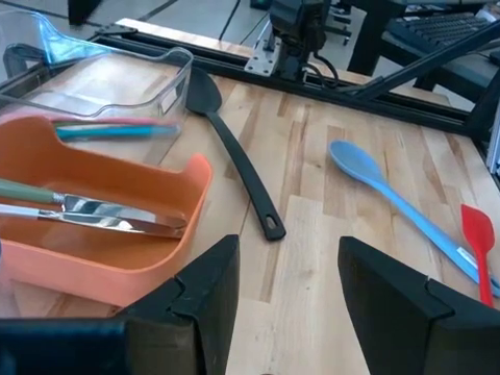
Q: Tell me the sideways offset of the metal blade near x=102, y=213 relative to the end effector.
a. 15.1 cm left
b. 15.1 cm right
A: a. 15.1 cm left
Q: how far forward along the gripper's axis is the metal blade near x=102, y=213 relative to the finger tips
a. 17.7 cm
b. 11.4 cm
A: a. 17.7 cm
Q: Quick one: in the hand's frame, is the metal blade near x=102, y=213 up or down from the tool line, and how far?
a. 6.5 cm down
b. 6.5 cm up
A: a. 6.5 cm down
